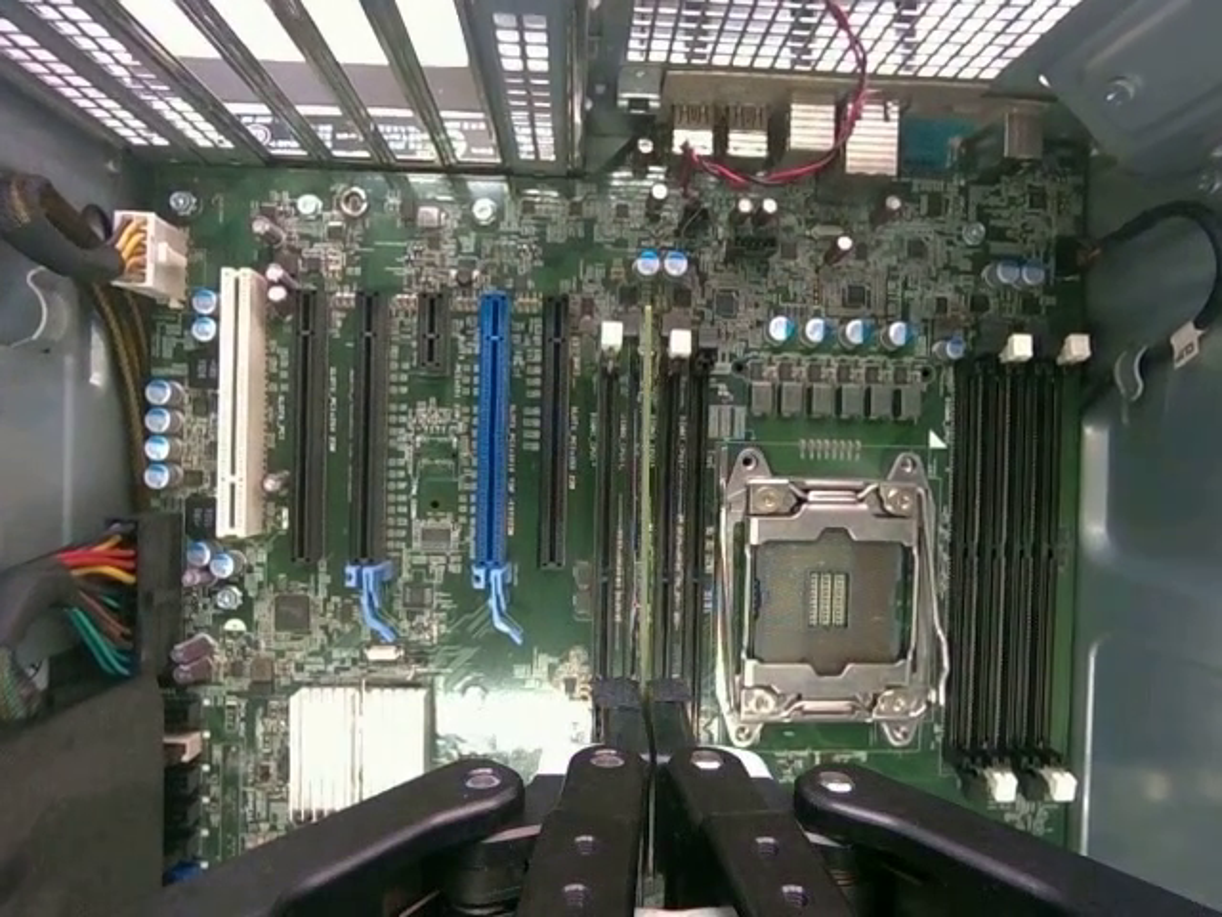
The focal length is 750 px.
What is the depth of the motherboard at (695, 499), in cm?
26.1
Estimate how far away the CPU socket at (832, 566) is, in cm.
25.8
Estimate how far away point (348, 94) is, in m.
0.204
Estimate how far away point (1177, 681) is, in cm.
22.8
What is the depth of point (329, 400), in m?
0.255
